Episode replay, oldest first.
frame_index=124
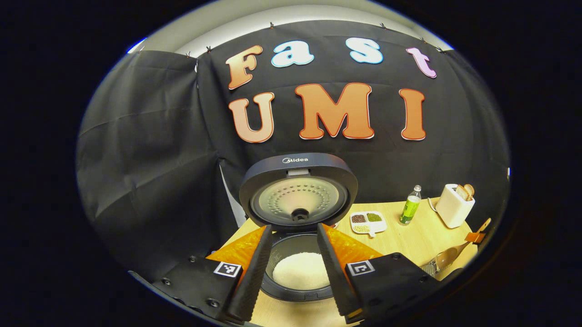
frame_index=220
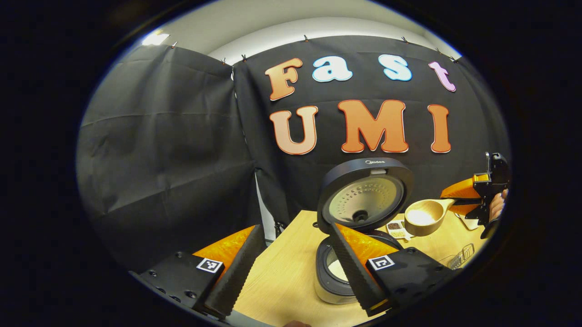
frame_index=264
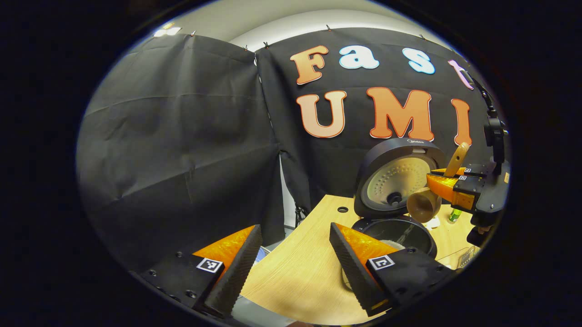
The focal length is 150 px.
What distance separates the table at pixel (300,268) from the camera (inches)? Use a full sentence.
The table at pixel (300,268) lies at roughly 12.6in from the camera.
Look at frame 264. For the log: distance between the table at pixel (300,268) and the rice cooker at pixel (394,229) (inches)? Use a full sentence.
The straight-line distance between the table at pixel (300,268) and the rice cooker at pixel (394,229) is 11.9in.
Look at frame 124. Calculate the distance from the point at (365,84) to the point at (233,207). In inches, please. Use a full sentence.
The distance separating the point at (365,84) and the point at (233,207) is roughly 53.6in.
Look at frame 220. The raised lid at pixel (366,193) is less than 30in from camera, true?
Yes.
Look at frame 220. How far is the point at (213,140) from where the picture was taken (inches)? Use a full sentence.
Along the camera's viewing axis, the point at (213,140) is 29.9in out.
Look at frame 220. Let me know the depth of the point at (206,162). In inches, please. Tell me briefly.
The point at (206,162) lies at roughly 27.3in from the camera.
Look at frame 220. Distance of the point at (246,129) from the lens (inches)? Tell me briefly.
The scene depth at the point at (246,129) is 40.3in.
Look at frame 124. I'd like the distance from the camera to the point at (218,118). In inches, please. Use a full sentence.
The distance from the camera to the point at (218,118) is 35.3in.
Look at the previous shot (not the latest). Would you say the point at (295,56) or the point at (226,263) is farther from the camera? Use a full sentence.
Checking the point at (295,56) against the point at (226,263), the farther from the camera turns out to be the point at (295,56).
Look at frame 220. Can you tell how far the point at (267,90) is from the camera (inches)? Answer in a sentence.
The camera's distance to the point at (267,90) comes out to 35.4in.
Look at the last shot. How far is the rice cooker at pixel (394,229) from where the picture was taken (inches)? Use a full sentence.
Looking through the camera, the rice cooker at pixel (394,229) is about 11.8in away.
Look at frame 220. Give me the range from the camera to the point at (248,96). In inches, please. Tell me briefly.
The depth of the point at (248,96) is 38.4in.
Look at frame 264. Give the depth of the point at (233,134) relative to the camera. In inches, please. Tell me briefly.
The scene depth at the point at (233,134) is 29.0in.
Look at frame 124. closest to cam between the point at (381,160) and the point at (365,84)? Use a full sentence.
In the depth comparison of the point at (381,160) and the point at (365,84), the closer one is the point at (365,84).
